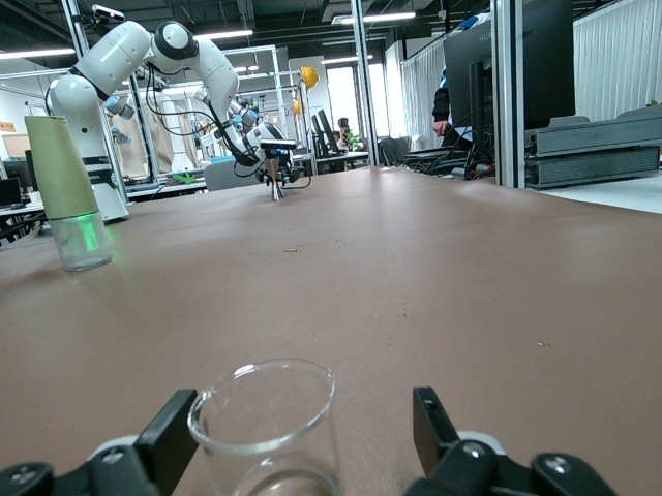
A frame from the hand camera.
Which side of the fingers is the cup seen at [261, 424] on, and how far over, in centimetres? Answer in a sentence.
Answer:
For the fingers to line up with the cup seen at [261, 424], the hand should shift 1.9cm to the left.
